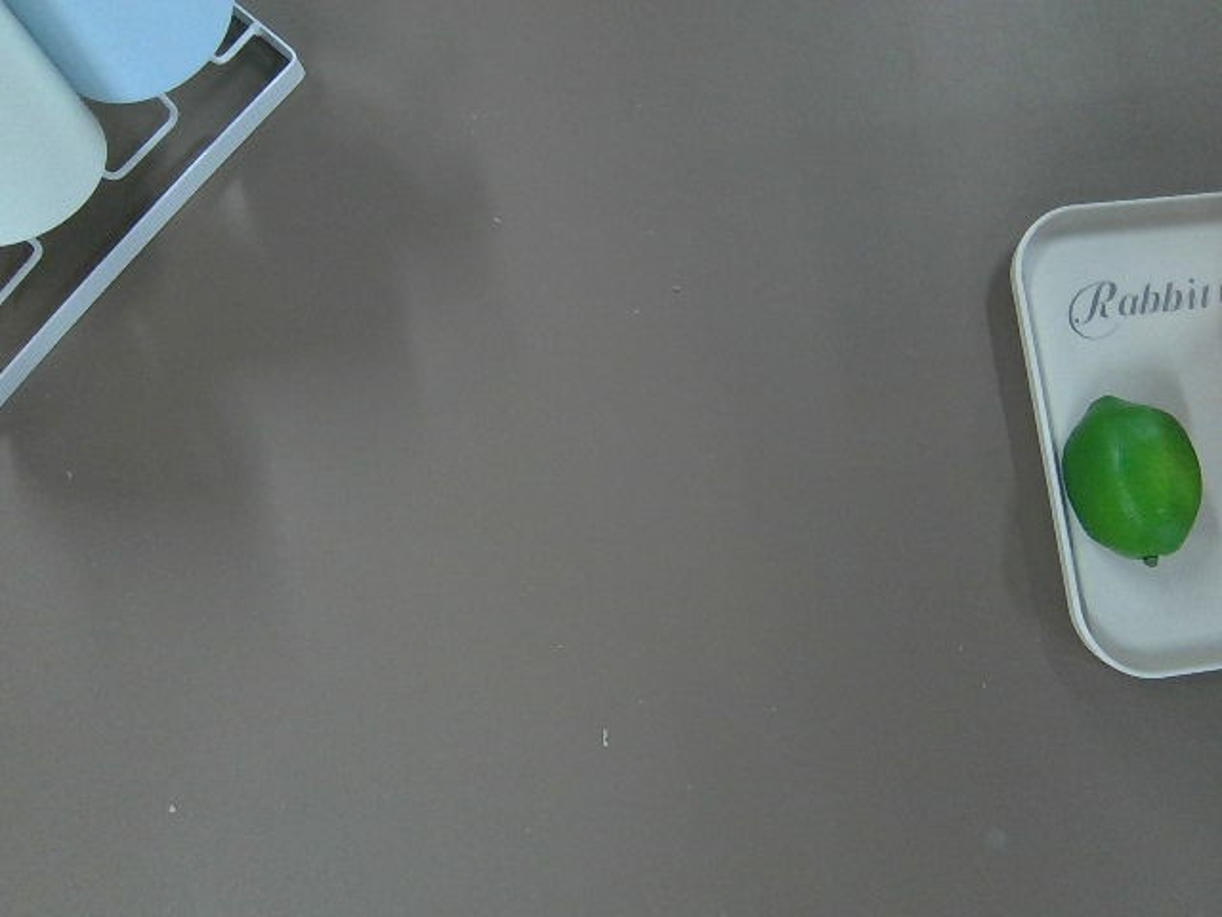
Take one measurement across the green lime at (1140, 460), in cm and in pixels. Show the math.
Actual size: about 6.1 cm
Opposite edges: (1100, 541), (1165, 411)
Size in pixels = sqrt((1165 - 1100)^2 + (541 - 411)^2) = 145 px
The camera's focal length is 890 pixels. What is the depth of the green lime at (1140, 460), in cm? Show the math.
Depth = focal length * actual size / size in pixels = 890 * 6.1 / 145 = 37.4 cm
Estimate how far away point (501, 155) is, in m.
0.421
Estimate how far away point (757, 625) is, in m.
0.399
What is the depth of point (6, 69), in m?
0.290
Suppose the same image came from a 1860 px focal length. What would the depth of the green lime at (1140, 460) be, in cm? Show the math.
Depth = focal length * actual size / size in pixels = 1860 * 6.1 / 145 = 78.2 cm
